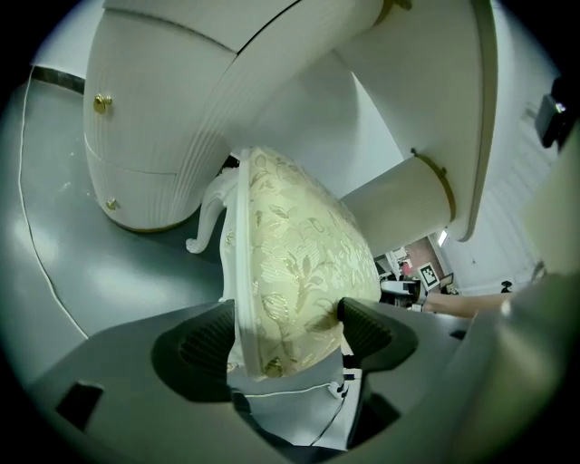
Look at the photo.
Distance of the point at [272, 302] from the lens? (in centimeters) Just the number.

6.7

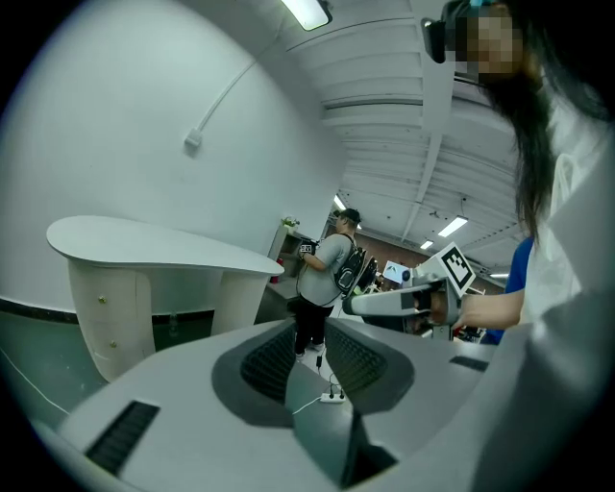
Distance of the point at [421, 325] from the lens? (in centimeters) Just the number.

15.8

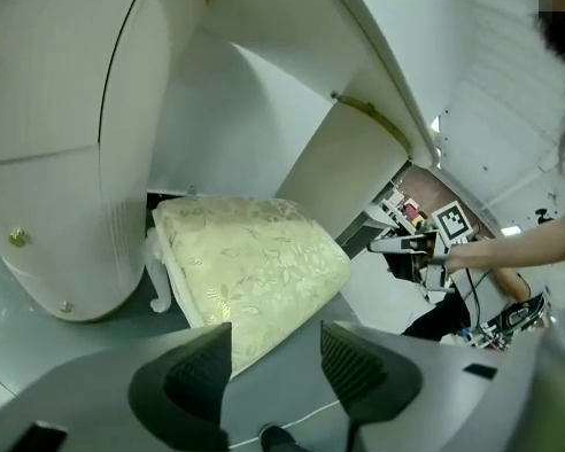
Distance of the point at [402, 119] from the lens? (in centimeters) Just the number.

27.7

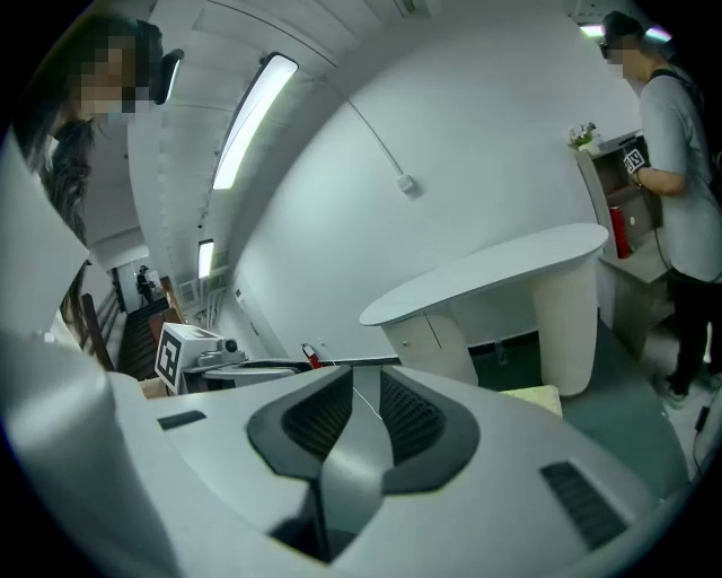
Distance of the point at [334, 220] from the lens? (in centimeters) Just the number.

138.9

